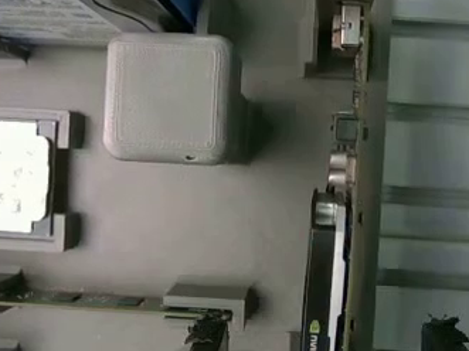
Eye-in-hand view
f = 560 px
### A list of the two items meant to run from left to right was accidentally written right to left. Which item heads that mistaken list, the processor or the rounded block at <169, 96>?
The rounded block.

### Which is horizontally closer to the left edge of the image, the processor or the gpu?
The processor.

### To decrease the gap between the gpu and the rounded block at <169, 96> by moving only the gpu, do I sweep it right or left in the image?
Left.

